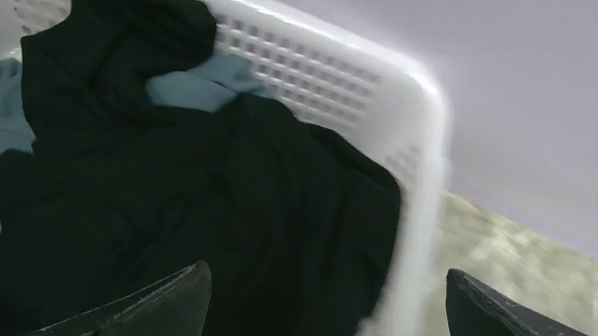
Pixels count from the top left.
From the fingertips, how far forward (along the gripper axis) is the black cloth at (133, 191)?
a: 73 mm b: 47 mm
Answer: a
How far are the fingers' ends from the white lattice basket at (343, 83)?
a: 183 mm b: 374 mm
Answer: a
Which side of the fingers is the black cloth at (133, 191) on, and how far over?
a: left: 107 mm b: right: 107 mm
Answer: a
